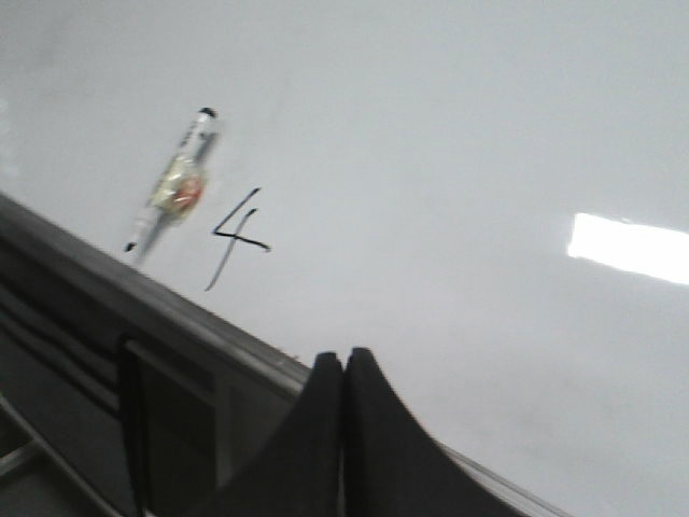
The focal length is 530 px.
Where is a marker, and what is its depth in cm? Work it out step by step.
Position in the image: (178, 191)
Edge pixels: (162, 176), (199, 197)
Size in pixels = √((199 - 162)² + (197 - 176)²) = 43 px
True size ≈ 3.4 cm
Distance from the camera = focal length · true size / size in pixels = 530 · 3.4 / 43 = 41.9 cm
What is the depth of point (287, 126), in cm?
42.4
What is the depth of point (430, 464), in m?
0.072
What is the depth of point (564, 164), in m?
0.313
